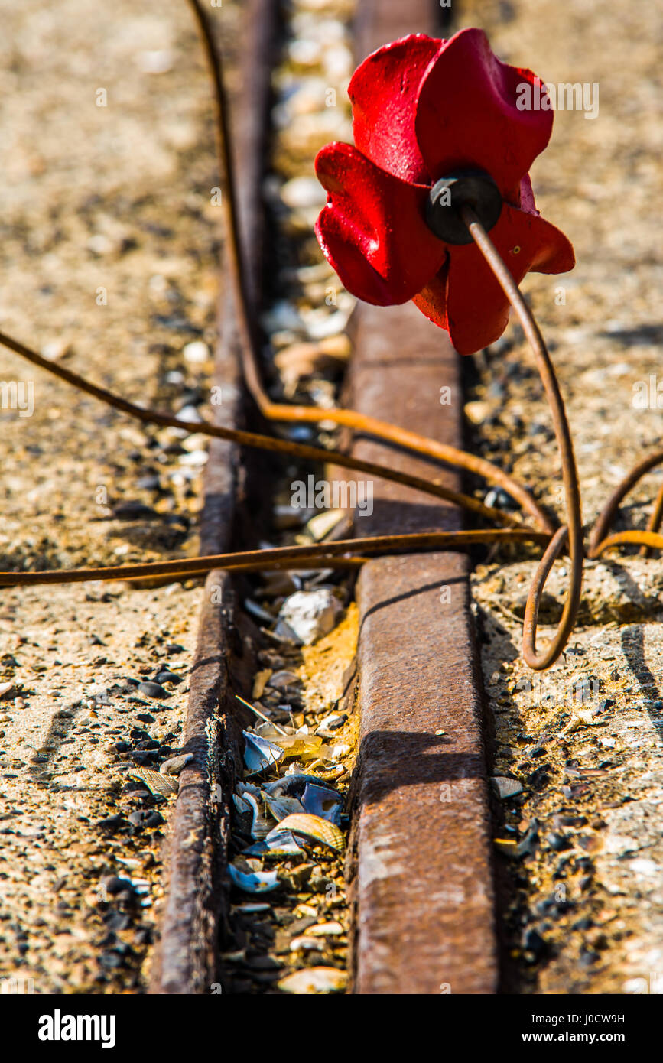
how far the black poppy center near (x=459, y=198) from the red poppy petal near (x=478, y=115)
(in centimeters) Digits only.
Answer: 2.9
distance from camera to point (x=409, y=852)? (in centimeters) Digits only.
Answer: 49.4
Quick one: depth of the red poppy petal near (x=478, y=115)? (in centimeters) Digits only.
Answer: 49.8
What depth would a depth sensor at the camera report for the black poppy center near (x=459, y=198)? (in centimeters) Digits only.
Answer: 50.1
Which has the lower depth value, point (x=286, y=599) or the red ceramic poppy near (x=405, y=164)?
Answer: red ceramic poppy near (x=405, y=164)
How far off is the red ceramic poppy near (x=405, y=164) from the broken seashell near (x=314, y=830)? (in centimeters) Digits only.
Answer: 24.6
